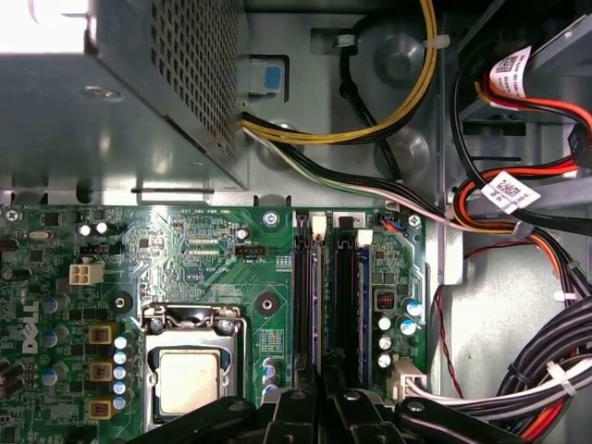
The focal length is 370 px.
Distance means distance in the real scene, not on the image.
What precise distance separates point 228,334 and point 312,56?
153mm

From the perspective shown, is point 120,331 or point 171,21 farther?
point 120,331

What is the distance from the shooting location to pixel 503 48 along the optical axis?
0.425ft

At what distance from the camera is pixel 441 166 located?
0.636ft

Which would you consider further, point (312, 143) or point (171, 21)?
point (312, 143)

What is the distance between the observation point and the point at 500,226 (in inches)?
6.45

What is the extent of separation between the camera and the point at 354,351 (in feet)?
0.560

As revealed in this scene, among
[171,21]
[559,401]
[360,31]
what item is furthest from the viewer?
[360,31]

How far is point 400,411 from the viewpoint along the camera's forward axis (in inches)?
3.96

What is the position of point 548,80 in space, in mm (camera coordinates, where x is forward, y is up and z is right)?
(137, 56, 96)

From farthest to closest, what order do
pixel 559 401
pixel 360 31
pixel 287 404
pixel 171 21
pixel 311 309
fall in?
pixel 360 31, pixel 311 309, pixel 559 401, pixel 287 404, pixel 171 21

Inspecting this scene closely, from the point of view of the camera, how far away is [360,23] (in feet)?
0.643

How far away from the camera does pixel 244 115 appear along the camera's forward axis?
6.94 inches

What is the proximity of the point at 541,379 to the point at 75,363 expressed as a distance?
0.210 meters

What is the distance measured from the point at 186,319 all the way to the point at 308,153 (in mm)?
105

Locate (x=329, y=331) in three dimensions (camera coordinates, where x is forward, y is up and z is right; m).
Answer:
(0.173, -0.049, 0.017)

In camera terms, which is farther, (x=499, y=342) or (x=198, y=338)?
(x=499, y=342)

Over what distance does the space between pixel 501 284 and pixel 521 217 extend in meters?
0.088

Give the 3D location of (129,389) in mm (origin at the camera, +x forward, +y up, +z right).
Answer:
(180, -81, -82)

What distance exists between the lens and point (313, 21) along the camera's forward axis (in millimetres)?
199

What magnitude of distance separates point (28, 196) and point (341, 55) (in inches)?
7.18

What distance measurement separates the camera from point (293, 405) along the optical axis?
0.335 feet

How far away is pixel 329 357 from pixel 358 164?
99 millimetres
